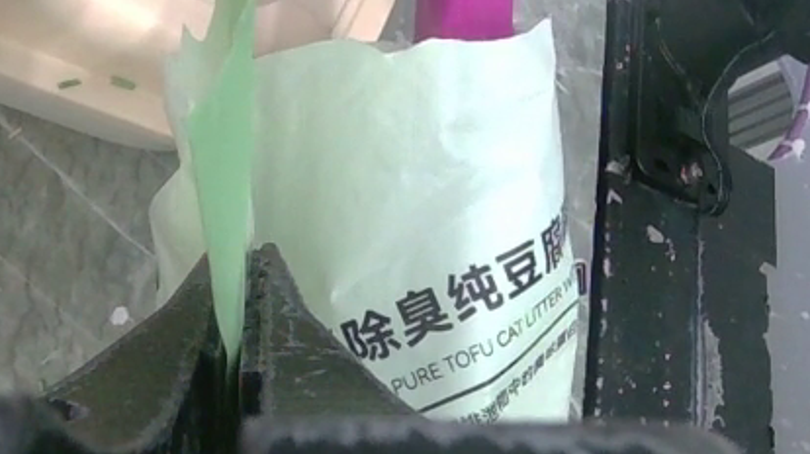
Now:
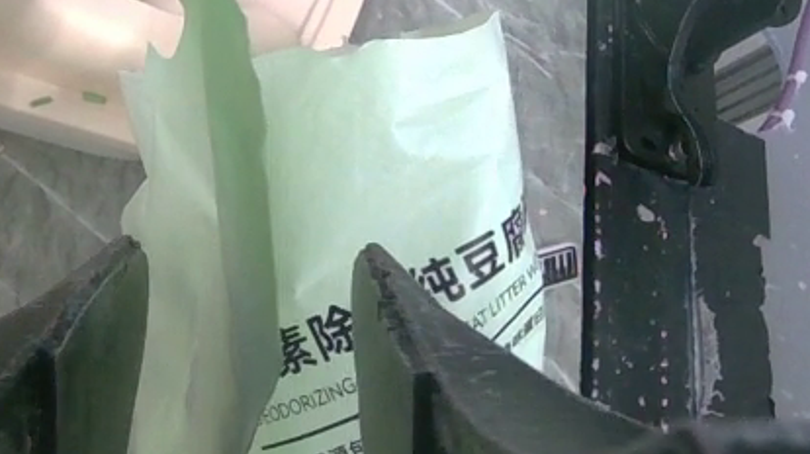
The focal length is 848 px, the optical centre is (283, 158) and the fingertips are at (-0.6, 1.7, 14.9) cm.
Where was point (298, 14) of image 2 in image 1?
[330, 11]
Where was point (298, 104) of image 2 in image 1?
[343, 99]
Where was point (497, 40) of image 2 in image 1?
[545, 48]
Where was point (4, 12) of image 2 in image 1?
out of view
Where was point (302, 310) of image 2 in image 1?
[338, 313]
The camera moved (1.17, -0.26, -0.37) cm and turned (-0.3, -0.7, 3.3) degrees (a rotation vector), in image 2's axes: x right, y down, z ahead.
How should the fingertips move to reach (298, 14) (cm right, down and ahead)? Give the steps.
Match in image 1: (330, 11)
Lens distortion: small
Without the rotation = (330, 11) rotated by (0.3, 0.7, -3.3) degrees = (332, 4)
Disparity in x = 332 - 298 = 34 px
Pixels from centre = 332 - 283 = 49 px
Depth = (focal length * move right - pixels from centre * move ahead) / disparity = (848 * 1.17 - 49 * (-0.37)) / 34 = (992.16 - (-18.13)) / 34 = 1010.29 / 34 = 29.7 cm
Right of the camera = (x - centre x) * depth / focal length = (298 - 283) * 29.7 / 848 = 0.5 cm
Down from the camera = (y - centre y) * depth / focal length = (14 - 158) * 29.7 / 848 = -5.0 cm
From the fingertips = (right, down, depth) - fingertips = (0.5, -5.0, 29.7) - (-0.6, 1.7, 14.9) = (1.1, -6.7, 14.8) cm
Would closing now pinch that exact spot? no
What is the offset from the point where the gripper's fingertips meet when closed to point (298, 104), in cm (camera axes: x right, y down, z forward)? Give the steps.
Match in image 1: (343, 99)
Lens distortion: small
Without the rotation = (343, 99) rotated by (0.3, 0.7, -3.3) degrees = (350, 91)
Disparity in x = 350 - 298 = 52 px
Pixels from centre = 350 - 283 = 67 px
Depth = (focal length * move right - pixels from centre * move ahead) / disparity = (848 * 1.17 - 67 * (-0.37)) / 52 = (992.16 - (-24.79)) / 52 = 1016.95 / 52 = 19.6 cm
Right of the camera = (x - centre x) * depth / focal length = (298 - 283) * 19.6 / 848 = 0.3 cm
Down from the camera = (y - centre y) * depth / focal length = (104 - 158) * 19.6 / 848 = -1.2 cm
From the fingertips = (right, down, depth) - fingertips = (0.3, -1.2, 19.6) - (-0.6, 1.7, 14.9) = (0.9, -2.9, 4.7) cm
Would closing now pinch that exact spot? no
